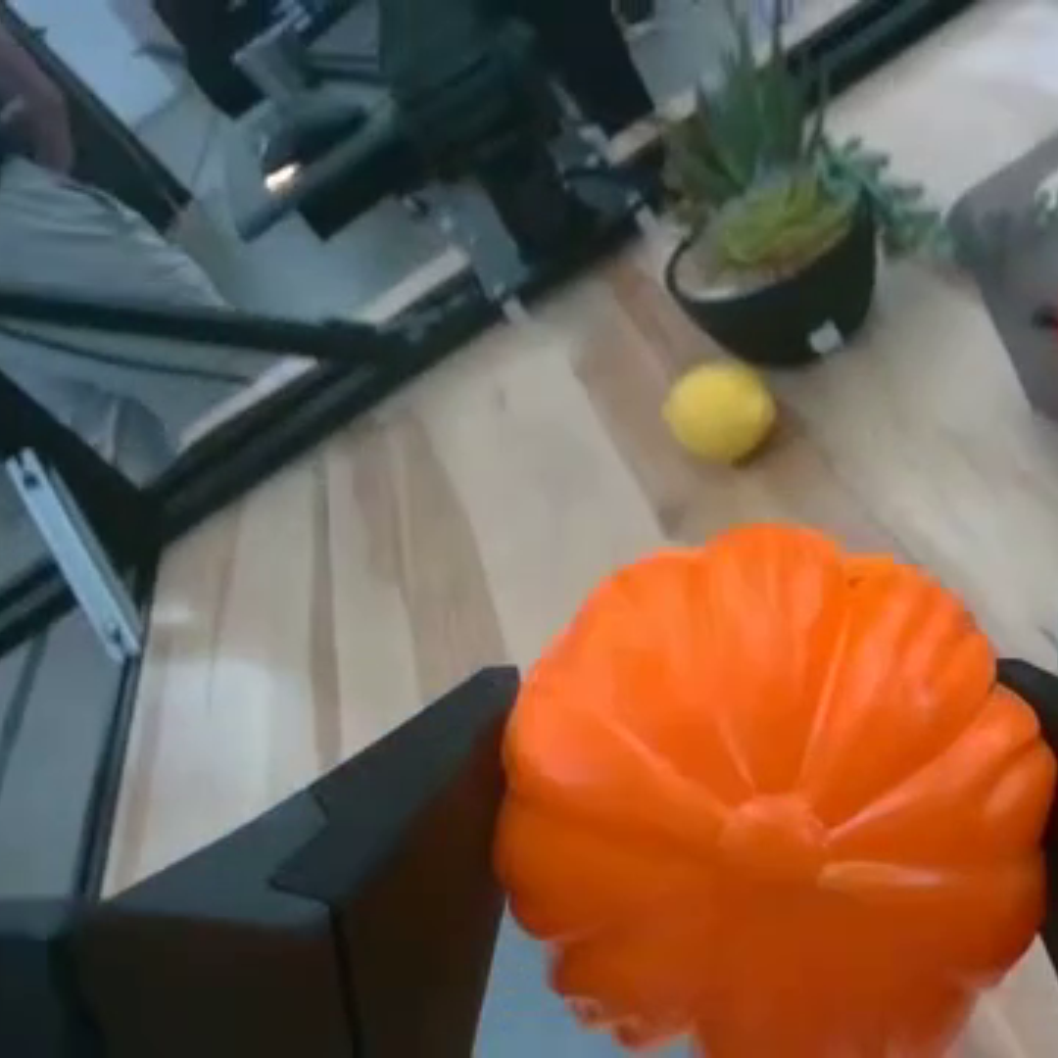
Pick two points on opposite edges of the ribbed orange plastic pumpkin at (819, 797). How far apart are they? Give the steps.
Physical size: about 5.0 cm
Opposite edges: (506, 772), (1045, 815)
Size in pixels = sqrt((1045 - 506)^2 + (815 - 772)^2) = 541 px
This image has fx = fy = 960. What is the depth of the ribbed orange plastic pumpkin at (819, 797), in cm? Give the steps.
Depth = focal length * physical size / size in pixels = 960 * 5.0 / 541 = 8.9 cm
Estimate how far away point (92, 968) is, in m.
0.039
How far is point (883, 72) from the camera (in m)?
0.638
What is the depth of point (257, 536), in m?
0.621
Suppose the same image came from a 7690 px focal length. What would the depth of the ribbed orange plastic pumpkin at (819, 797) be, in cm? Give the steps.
Depth = focal length * physical size / size in pixels = 7690 * 5.0 / 541 = 71.1 cm
